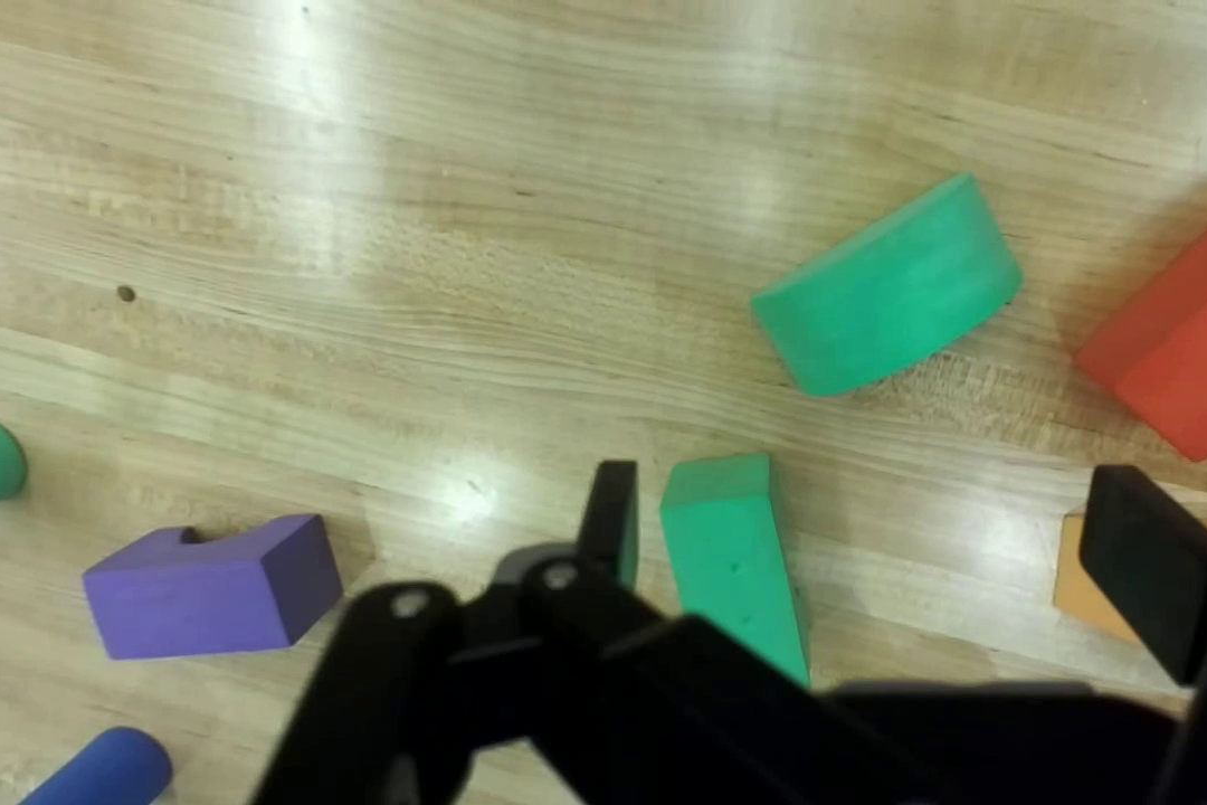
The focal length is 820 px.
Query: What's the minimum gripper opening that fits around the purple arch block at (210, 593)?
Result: Roughly 4.1 centimeters.
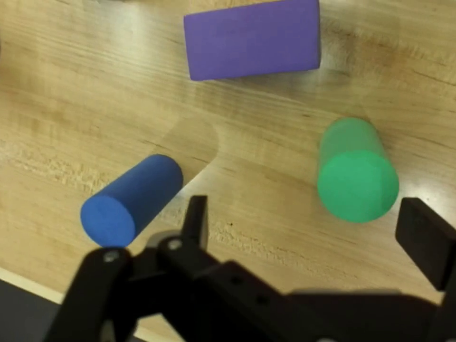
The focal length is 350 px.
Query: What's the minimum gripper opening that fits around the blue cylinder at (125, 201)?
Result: Roughly 3.6 centimeters.
